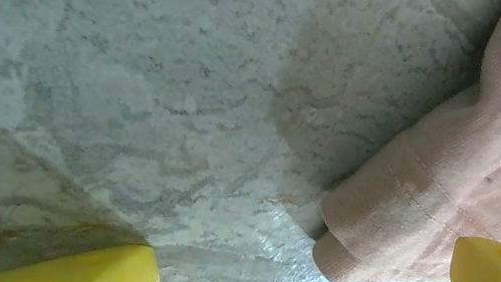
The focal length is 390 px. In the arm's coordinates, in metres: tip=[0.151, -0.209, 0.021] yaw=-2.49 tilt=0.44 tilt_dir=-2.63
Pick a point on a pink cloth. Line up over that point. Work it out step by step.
Pink cloth: at (393, 213)
Going straight down, the gripper lands at: (282, 226)
Gap right in the image ≈ 0.025 m
Gap up in the image ≈ 0.006 m
Image right, in the arm's axes = (cos(yaw), sin(yaw)) = (cos(-2.49), sin(-2.49)) = (-0.795, -0.606)
Image up, in the arm's axes = (-sin(yaw), cos(yaw)) = (0.606, -0.795)
Move = gap right × image right + gap up × image up = 0.025 × (-0.795, -0.606) + 0.006 × (0.606, -0.795) = (-0.016, -0.020) m
Target = tip + move = (0.151, -0.209) + (-0.016, -0.020) = (0.135, -0.229) m
Length of the move = √((-0.016)² + (-0.020)²) = 0.026 m
Lined up before the move (within 0.02 m)? 0.026 ≥ 0.02, so no
